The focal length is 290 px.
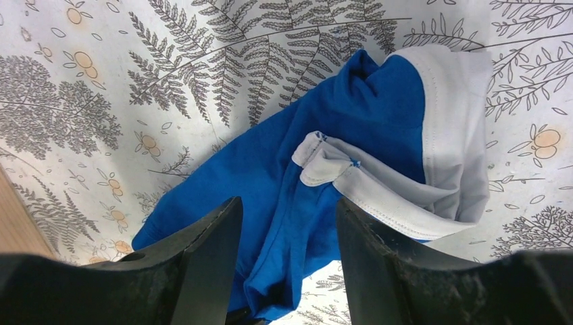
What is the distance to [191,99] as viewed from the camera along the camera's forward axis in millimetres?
172

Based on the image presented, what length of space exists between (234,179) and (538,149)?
0.526 feet

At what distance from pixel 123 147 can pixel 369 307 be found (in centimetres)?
19.2

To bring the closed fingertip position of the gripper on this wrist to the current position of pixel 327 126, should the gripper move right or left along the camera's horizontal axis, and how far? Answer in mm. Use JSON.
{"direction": "right", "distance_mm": 19}

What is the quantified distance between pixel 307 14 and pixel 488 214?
150mm

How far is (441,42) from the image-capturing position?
0.128 m

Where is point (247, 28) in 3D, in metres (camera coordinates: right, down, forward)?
(-0.021, -0.067, 0.143)

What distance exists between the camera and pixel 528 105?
0.134 m

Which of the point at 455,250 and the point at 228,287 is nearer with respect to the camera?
the point at 228,287

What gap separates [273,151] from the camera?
161 mm

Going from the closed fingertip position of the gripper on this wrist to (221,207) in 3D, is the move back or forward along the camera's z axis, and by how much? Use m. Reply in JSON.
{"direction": "back", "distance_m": 0.023}

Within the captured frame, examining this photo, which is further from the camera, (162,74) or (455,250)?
(455,250)

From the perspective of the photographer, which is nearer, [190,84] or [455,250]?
[190,84]

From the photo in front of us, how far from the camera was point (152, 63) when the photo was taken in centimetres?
16.5

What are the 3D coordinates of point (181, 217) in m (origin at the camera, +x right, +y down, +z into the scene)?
(-0.072, 0.034, 0.194)

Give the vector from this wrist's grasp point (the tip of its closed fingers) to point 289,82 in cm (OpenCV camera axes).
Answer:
(0.1, -6.2, 0.4)

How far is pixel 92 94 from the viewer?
0.608ft

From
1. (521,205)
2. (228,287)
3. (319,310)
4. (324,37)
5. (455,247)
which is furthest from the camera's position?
(319,310)

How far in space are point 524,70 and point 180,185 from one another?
0.193 meters

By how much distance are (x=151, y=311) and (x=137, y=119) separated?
6.30 inches

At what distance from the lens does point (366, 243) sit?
0.089 metres

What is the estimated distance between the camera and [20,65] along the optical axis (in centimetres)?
18.6

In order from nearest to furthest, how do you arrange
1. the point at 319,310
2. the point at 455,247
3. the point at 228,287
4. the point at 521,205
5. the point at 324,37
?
the point at 228,287, the point at 324,37, the point at 521,205, the point at 455,247, the point at 319,310

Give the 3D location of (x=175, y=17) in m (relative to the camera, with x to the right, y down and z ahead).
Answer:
(-0.058, -0.075, 0.148)

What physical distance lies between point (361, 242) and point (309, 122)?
71 millimetres

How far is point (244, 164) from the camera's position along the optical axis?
169 mm

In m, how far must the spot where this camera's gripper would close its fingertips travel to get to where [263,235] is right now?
0.049
